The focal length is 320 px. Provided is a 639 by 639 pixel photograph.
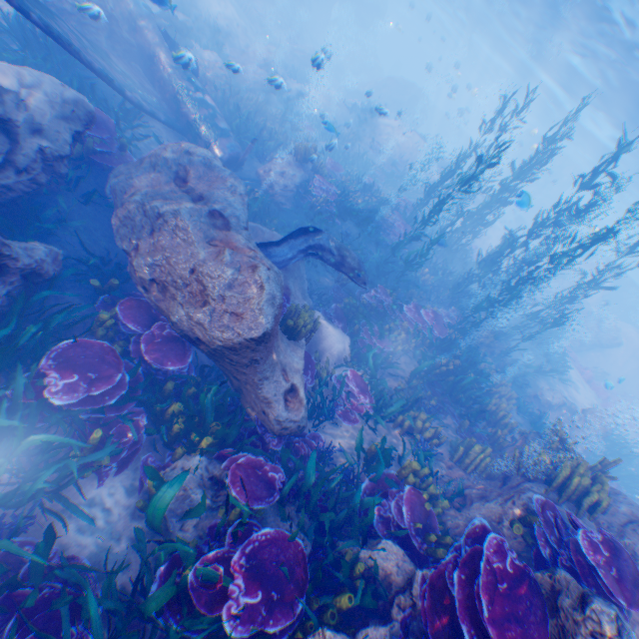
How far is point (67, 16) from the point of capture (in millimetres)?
9062

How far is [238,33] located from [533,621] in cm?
2834

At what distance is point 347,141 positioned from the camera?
2166 cm

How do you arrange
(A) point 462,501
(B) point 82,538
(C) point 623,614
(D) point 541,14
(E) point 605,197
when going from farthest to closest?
1. (D) point 541,14
2. (E) point 605,197
3. (A) point 462,501
4. (C) point 623,614
5. (B) point 82,538

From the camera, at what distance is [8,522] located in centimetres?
359

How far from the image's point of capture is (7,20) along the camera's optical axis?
8688mm

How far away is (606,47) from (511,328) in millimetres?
17134

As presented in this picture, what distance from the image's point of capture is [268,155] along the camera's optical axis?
14070mm

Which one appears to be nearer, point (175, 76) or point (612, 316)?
point (175, 76)

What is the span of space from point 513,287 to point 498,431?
15.5 ft

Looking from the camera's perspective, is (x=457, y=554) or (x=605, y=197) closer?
(x=457, y=554)

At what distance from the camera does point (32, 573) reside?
320 cm

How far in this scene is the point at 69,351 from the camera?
427 centimetres

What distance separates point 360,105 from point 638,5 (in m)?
14.8

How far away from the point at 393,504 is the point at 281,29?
119ft

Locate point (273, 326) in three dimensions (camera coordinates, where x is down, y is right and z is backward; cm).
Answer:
(12, -77, -531)

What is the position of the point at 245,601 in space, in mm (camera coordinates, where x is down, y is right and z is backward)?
(2978, -785, -3373)

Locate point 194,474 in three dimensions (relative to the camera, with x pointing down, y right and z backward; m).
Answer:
(2.17, -1.75, -4.46)

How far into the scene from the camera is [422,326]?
10.3 metres

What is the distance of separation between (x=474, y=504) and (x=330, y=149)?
522 inches

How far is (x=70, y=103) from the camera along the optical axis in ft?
18.8

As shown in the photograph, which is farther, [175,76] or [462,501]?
[175,76]

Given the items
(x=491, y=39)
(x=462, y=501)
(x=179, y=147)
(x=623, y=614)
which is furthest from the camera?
(x=491, y=39)
